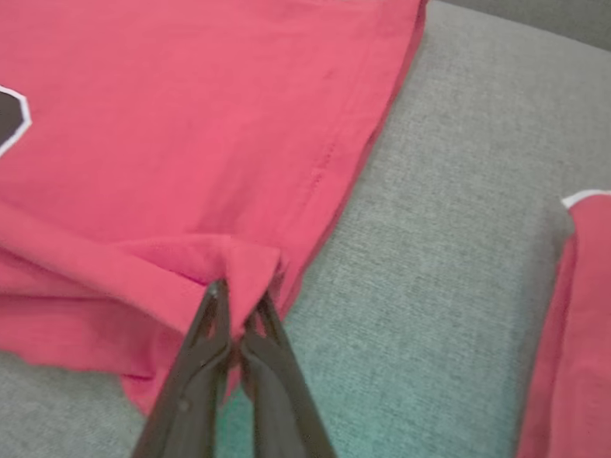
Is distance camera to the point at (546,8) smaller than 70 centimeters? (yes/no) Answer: yes
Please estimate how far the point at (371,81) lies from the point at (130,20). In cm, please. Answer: 12.7 centimeters
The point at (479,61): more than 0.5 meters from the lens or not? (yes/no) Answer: no
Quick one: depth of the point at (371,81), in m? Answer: 0.181 meters
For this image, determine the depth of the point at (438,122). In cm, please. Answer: 18.5 centimeters
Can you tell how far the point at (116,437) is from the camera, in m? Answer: 0.110 meters
